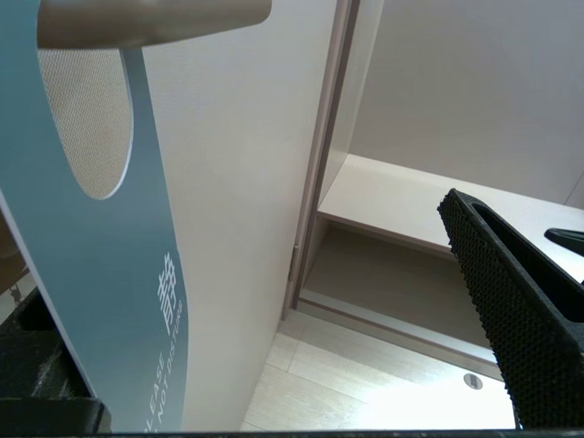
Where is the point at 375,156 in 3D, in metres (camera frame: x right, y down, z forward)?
(0.273, -0.206, 1.340)

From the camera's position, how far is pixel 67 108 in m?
0.181

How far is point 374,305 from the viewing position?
127.5cm

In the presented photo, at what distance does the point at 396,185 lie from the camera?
1.274 metres

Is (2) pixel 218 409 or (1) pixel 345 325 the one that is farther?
(1) pixel 345 325

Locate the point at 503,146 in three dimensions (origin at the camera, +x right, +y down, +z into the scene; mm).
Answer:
(630, -216, 1234)

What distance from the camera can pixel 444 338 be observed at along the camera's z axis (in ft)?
3.984

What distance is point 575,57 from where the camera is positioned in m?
1.079

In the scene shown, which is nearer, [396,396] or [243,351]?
[243,351]

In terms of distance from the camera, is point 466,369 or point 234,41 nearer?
point 234,41

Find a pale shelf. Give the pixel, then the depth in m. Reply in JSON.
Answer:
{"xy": [403, 200], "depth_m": 1.221}

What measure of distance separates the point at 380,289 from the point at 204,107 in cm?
112.2

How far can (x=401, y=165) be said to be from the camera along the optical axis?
1.339 meters

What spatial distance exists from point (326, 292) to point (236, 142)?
3.038 ft

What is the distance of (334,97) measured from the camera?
92.3 centimetres

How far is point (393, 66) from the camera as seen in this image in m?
1.184

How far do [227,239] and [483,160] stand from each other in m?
1.043

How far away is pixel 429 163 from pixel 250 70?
3.302ft
